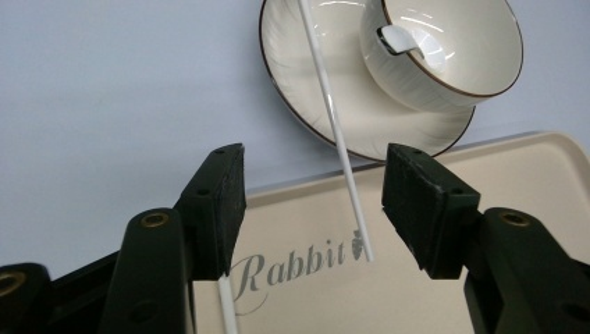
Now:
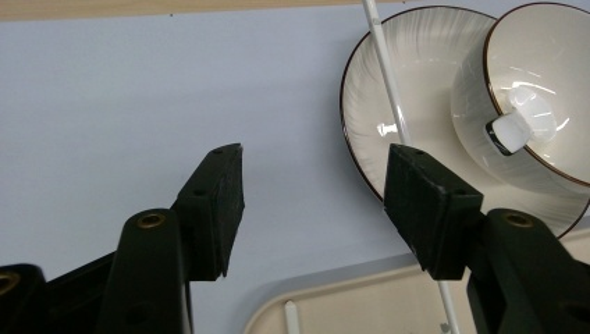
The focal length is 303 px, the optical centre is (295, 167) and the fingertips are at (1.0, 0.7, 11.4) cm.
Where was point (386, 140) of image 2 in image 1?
[305, 72]
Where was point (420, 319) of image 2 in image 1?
[336, 227]
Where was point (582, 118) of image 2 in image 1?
[462, 46]
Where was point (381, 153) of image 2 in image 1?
[303, 84]
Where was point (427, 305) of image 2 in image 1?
[342, 214]
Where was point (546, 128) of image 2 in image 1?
[439, 62]
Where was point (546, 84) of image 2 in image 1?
[435, 23]
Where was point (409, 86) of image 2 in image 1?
[323, 25]
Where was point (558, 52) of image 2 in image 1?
out of view
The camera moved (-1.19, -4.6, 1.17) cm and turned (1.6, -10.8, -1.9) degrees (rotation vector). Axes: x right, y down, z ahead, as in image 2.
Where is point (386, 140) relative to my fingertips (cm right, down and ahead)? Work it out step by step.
In image 1: (305, 72)
Lens distortion: small
With the camera's turn undone = (305, 72) rotated by (-1.6, 10.8, 1.9) degrees = (366, 80)
Shift in y = 80 - 140 = -60 px
Pixels from centre = 80 - 167 = -87 px
Depth = (focal length * move down - pixels from centre * move ahead) / shift = (303 * (-4.6) - (-87) * 1.17) / (-60) = (-1393.8 - (-101.79)) / (-60) = -1292.01 / (-60) = 21.5 cm
Right of the camera = (x - centre x) * depth / focal length = (386 - 295) * 21.5 / 303 = 6.5 cm
Down from the camera = (y - centre y) * depth / focal length = (140 - 167) * 21.5 / 303 = -1.9 cm
Offset = (right, down, depth) - fingertips = (6.5, -1.9, 21.5) - (1.0, 0.7, 11.4) = (5.5, -2.6, 10.1) cm
Between the fingers? no
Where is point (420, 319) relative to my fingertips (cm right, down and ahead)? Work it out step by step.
In image 1: (336, 227)
Lens distortion: small
With the camera's turn undone = (336, 227) rotated by (-1.6, 10.8, 1.9) degrees = (395, 241)
Shift in y = 241 - 319 = -78 px
Pixels from centre = 241 - 167 = 74 px
Depth = (focal length * move down - pixels from centre * move ahead) / shift = (303 * (-4.6) - 74 * 1.17) / (-78) = (-1393.8 - 86.58) / (-78) = -1480.38 / (-78) = 19.0 cm
Right of the camera: about 8.0 cm
Down from the camera: about 9.6 cm
Offset = (right, down, depth) - fingertips = (8.0, 9.6, 19.0) - (1.0, 0.7, 11.4) = (7.0, 8.9, 7.6) cm
Between the fingers? no
